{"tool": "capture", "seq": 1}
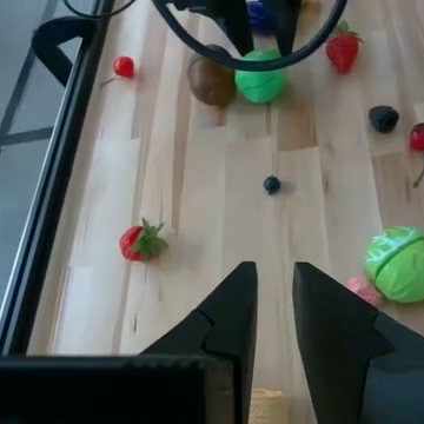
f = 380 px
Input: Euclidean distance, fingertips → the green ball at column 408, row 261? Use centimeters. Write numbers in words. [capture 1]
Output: seventeen centimetres
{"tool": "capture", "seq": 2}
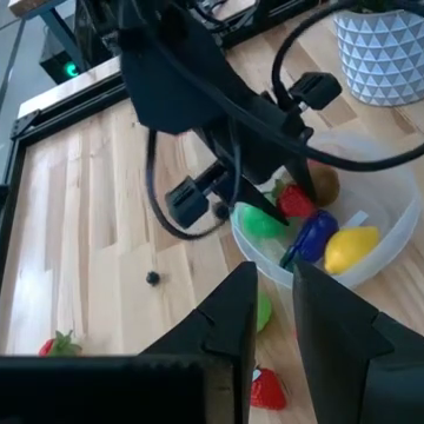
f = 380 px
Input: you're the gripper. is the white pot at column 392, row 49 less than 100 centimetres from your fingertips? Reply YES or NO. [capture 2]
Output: YES
